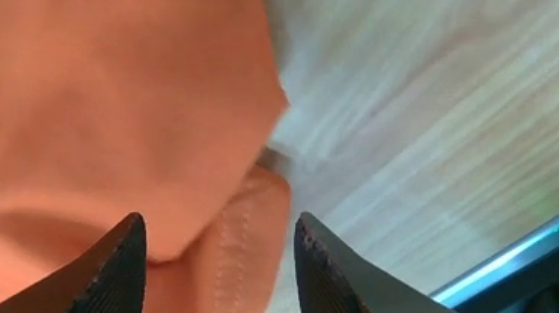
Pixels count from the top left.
Does the orange cloth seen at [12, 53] appear on the left or right relative to the tool tip?
1) left 2) right
1
how far is the orange cloth in front of gripper along the direction its pointing
1) 92mm 2) 42mm
2
